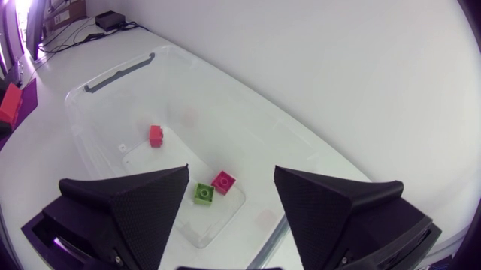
Give me the width of the green brick, please.
3.2 centimetres, roughly.
Looking at this photo, what's the depth of the green brick?
Estimated at 27.2 centimetres.
